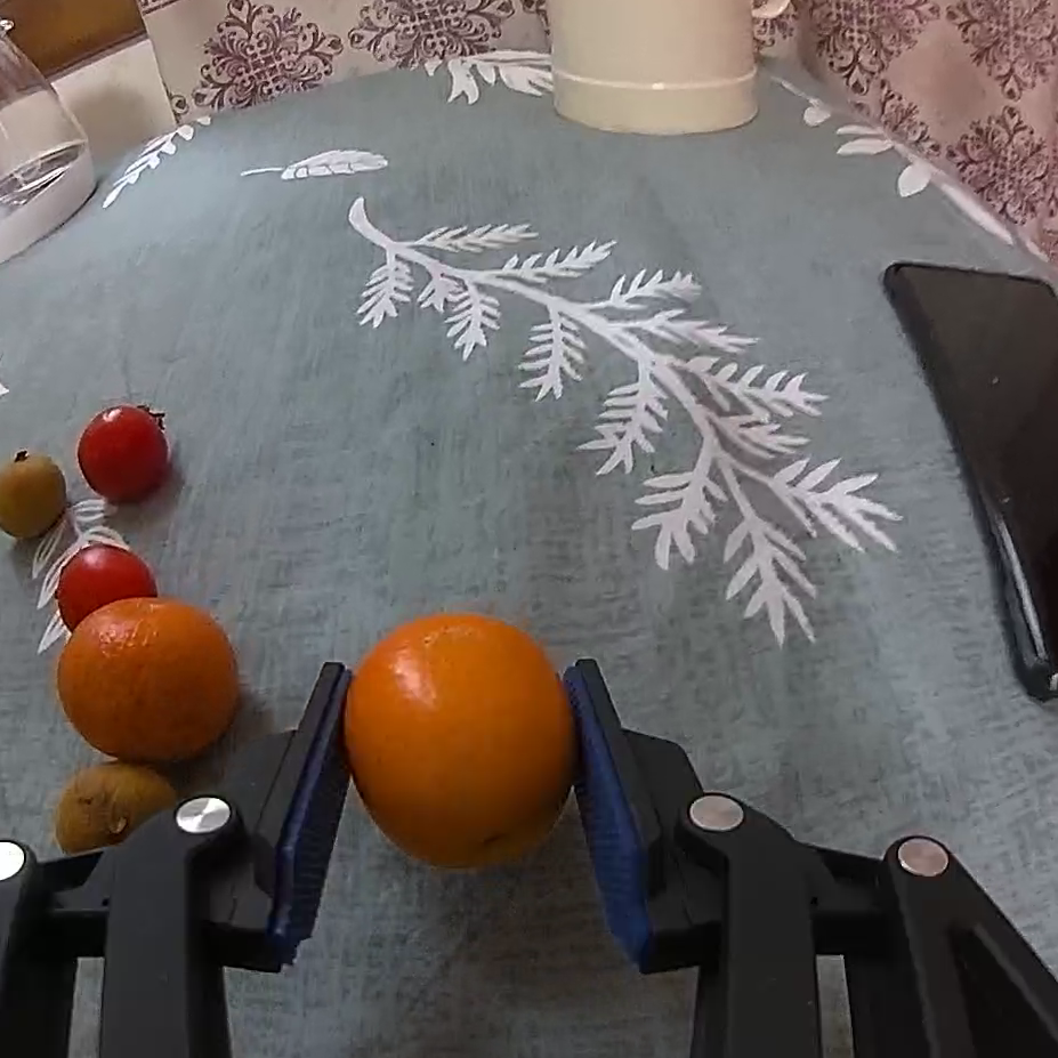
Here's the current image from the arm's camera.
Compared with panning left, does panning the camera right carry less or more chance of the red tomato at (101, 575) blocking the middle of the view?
Less
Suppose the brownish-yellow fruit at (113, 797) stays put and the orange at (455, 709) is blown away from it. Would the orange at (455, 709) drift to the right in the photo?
Yes
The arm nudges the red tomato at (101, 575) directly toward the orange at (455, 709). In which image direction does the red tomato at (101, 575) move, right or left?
Right
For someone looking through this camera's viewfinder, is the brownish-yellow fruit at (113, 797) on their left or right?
Left
